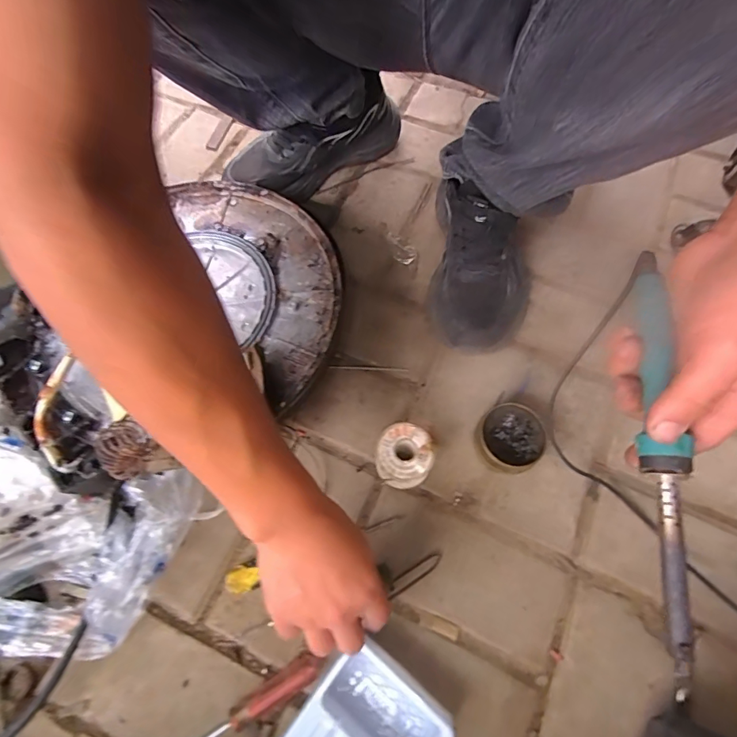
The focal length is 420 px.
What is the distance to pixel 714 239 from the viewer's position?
0.762 feet

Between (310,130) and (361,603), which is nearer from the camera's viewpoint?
(361,603)

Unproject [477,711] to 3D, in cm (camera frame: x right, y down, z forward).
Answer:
(9.1, 28.6, 35.1)

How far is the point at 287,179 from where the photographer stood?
54.7 cm

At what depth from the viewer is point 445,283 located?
0.461m

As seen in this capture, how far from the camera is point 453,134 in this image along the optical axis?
24.80 inches

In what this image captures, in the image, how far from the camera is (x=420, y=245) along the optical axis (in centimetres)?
55.0

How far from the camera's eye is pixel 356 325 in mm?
505

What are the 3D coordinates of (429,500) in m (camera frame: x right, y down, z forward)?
(0.061, 0.133, 0.422)

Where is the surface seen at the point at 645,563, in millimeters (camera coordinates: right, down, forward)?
(258, 182, 390)

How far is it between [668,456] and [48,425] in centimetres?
48.7

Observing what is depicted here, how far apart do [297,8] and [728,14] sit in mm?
300

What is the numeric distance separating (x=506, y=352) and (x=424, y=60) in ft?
1.013

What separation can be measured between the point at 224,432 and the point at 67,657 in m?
0.289

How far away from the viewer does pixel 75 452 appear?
394 mm

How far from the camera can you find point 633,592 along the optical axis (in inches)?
15.06

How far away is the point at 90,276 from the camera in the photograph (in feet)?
0.613

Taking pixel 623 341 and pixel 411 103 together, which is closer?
pixel 623 341

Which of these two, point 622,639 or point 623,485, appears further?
point 623,485

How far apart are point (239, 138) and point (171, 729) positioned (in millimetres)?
705

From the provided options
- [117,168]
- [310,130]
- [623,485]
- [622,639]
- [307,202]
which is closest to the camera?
[117,168]

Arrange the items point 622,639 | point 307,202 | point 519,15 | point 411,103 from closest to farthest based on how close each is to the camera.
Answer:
1. point 519,15
2. point 622,639
3. point 307,202
4. point 411,103

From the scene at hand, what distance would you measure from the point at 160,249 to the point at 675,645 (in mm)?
338
